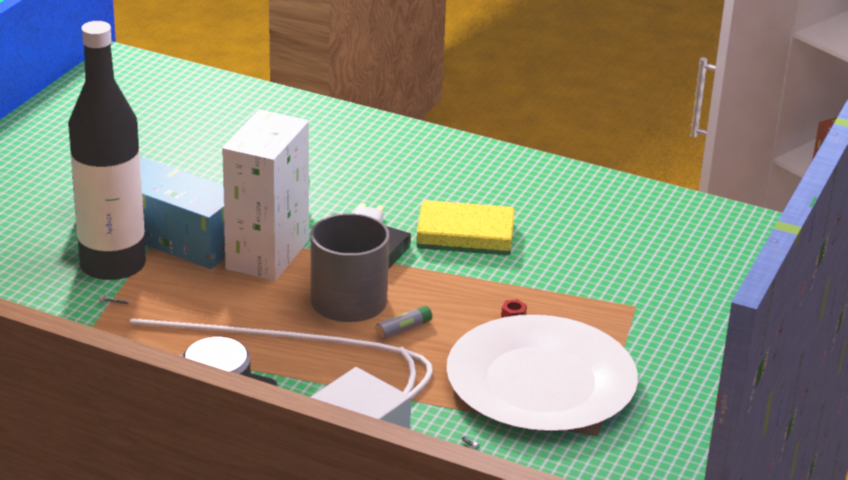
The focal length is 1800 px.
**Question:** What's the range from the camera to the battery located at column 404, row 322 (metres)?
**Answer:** The depth is 1.98 metres.

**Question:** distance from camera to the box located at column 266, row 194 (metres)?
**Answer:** Maybe 2.01 metres.

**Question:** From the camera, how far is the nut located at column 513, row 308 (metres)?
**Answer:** That's 2.03 metres.

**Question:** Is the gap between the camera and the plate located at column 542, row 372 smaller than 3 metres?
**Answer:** yes

